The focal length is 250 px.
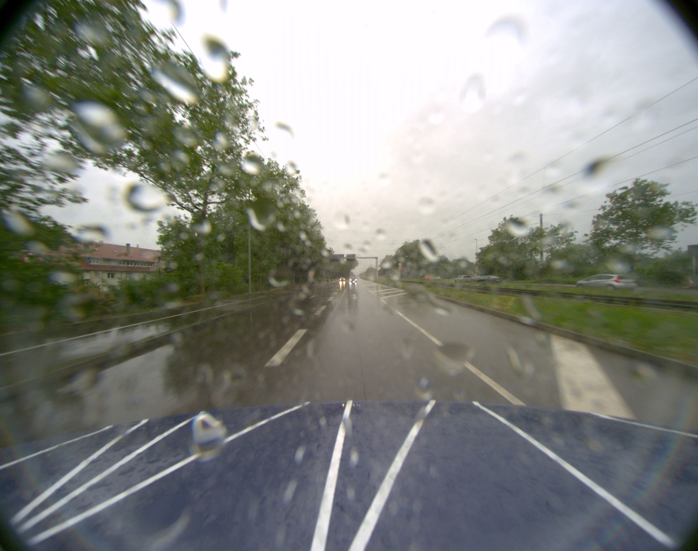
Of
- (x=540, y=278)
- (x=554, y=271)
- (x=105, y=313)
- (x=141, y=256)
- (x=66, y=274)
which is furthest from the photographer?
(x=141, y=256)

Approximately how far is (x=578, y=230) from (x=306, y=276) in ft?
148

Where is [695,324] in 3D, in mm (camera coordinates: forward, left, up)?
(4835, -6816, -905)

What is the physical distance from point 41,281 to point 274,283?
23901 mm

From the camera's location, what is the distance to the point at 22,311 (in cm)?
760

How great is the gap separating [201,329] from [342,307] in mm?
6392

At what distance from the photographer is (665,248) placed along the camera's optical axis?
937 inches

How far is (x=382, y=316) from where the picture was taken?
9.77 m

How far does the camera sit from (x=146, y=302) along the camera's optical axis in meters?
12.3

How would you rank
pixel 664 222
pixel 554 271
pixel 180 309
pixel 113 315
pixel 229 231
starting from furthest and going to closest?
1. pixel 554 271
2. pixel 229 231
3. pixel 664 222
4. pixel 180 309
5. pixel 113 315

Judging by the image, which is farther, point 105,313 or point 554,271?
point 554,271

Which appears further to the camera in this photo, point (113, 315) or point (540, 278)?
point (540, 278)

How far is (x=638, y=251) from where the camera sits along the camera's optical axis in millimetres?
26135

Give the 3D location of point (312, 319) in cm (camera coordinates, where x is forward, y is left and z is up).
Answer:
(976, 152, -163)

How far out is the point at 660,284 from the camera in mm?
24347

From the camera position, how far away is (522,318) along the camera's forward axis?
7.33m

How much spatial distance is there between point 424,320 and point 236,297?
15.4m

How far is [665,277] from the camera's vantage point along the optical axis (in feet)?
78.9

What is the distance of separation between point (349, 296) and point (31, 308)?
49.5ft

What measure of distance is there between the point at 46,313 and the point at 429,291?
1879cm

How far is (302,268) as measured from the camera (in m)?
39.0

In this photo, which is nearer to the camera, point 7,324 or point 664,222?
point 7,324

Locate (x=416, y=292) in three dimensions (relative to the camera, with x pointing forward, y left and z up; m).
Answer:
(20.32, -5.47, -1.17)
